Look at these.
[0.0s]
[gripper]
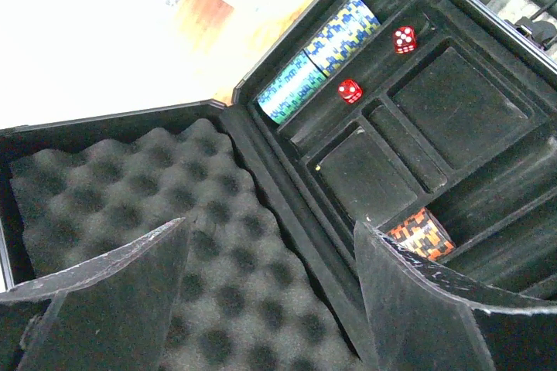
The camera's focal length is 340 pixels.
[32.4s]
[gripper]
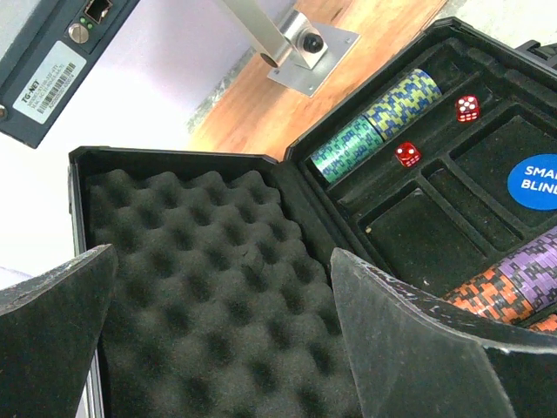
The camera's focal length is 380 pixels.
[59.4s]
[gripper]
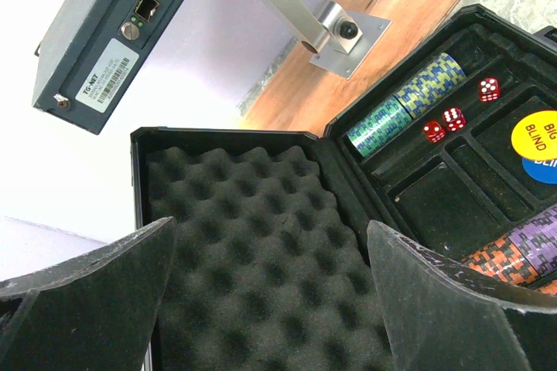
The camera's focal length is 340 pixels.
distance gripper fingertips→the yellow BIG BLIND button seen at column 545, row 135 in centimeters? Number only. 28.8
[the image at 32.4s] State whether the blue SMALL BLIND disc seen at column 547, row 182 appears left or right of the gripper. right
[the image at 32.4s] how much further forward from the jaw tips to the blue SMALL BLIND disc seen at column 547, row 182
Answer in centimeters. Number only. 12.6
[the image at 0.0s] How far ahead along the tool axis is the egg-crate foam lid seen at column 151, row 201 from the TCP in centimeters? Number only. 9.4
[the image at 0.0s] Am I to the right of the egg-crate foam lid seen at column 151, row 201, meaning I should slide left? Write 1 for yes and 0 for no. 1
